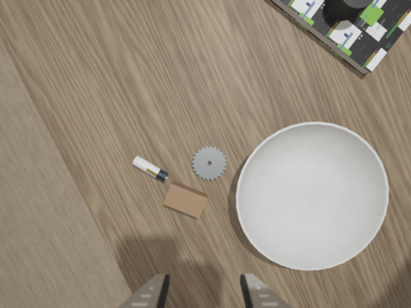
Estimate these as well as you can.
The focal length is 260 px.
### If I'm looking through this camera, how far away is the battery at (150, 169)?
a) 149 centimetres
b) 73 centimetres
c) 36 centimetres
c)

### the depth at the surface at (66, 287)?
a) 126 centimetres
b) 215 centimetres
a)

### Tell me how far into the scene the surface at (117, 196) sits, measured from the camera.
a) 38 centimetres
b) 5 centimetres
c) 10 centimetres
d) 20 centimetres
a)

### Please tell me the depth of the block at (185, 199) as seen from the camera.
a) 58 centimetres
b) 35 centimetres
b)

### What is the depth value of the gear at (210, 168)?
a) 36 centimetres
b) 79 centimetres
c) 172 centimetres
a)

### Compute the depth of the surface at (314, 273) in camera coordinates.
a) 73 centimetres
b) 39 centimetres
b)

